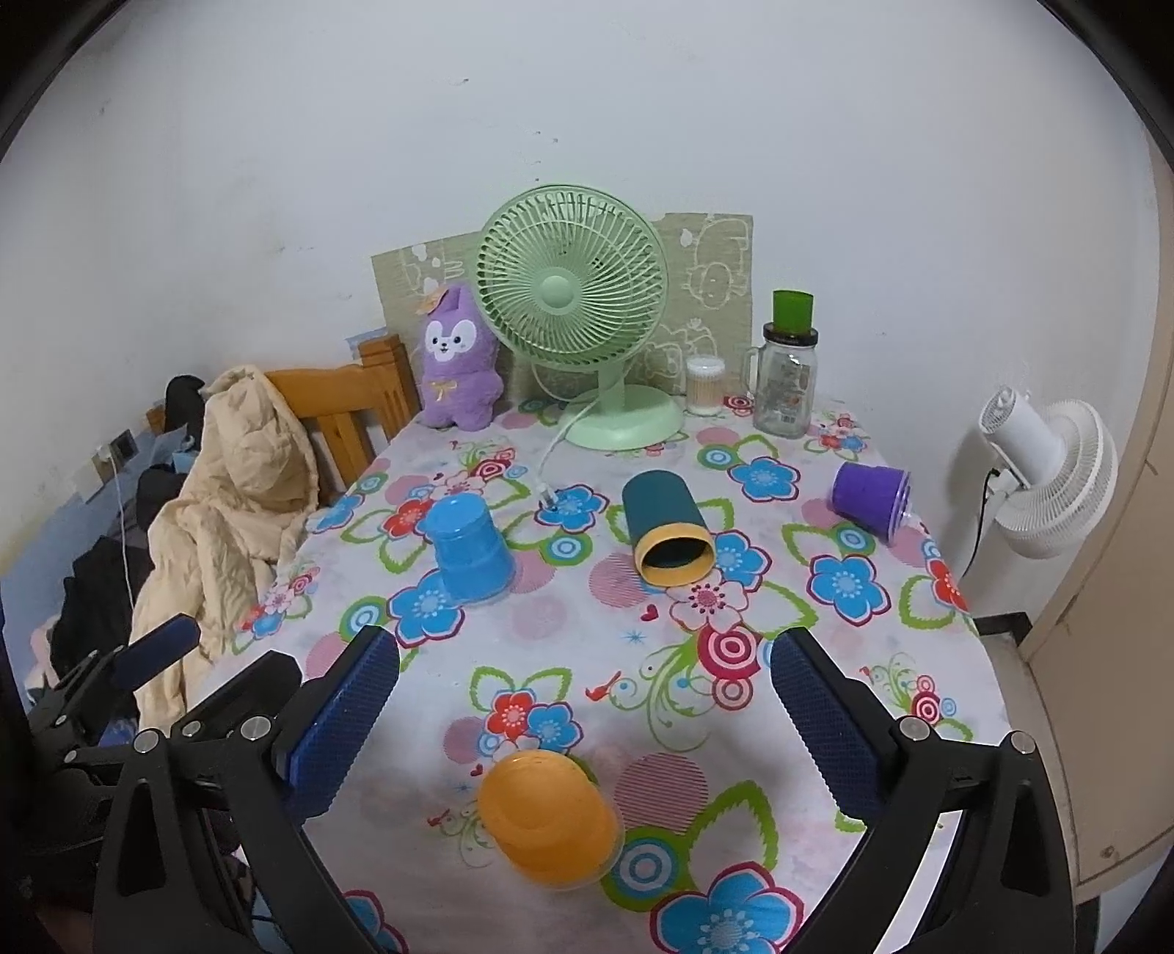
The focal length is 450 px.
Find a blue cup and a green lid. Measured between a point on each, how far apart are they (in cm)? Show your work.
Blue cup: pixel (468, 550), depth ≈ 35.1 cm
Green lid: pixel (792, 312), depth ≈ 46.8 cm
Difference across the image ≈ 43.6 cm
Depth difference = 46.8 − 35.1 = 11.7 cm
Total distance = √(difference across the image² + depth difference²) = √(43.6² + 11.7²) = 45.1 cm
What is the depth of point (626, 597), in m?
0.37
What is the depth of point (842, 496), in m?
0.40
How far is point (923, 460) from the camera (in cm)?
66.7
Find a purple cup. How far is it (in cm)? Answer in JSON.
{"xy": [870, 491], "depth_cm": 36.7}
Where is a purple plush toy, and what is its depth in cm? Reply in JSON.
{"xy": [453, 367], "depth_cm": 61.5}
